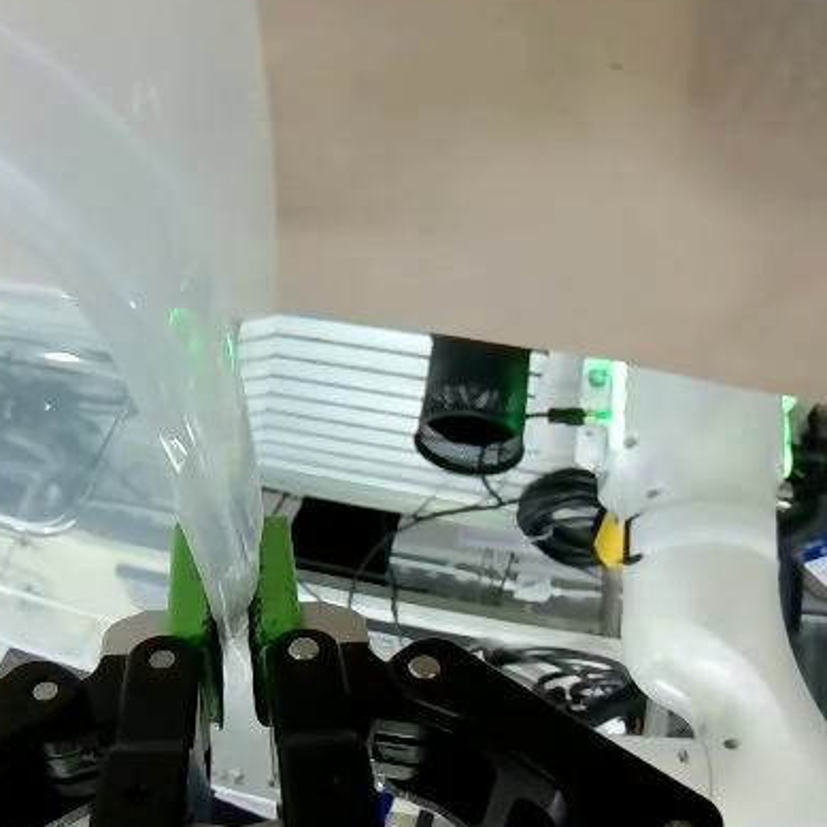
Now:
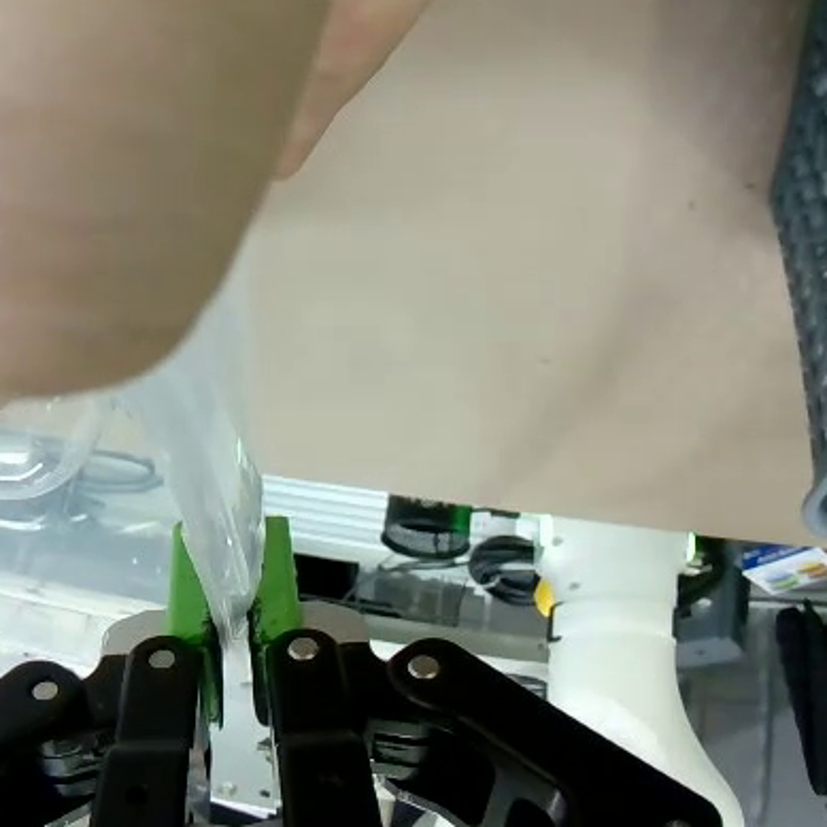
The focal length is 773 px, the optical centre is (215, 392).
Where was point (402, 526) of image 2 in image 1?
[441, 432]
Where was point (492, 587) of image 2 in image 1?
[543, 541]
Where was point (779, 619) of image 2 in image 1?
out of view
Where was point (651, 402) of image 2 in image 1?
[756, 145]
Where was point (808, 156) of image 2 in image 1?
out of view
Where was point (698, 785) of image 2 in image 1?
[815, 745]
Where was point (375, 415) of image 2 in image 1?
[393, 183]
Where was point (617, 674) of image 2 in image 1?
[712, 600]
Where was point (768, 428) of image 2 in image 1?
out of view
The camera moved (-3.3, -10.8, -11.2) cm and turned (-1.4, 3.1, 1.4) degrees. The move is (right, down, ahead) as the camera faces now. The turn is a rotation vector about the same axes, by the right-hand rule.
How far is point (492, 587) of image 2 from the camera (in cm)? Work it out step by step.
Match in image 1: (543, 541)
Lens distortion: too large to triangulate
Depth by eye ≈ 90.3 cm
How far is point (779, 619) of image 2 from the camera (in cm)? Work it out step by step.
Match in image 1: out of view, so can't triangulate
Depth by eye ≈ 208.8 cm
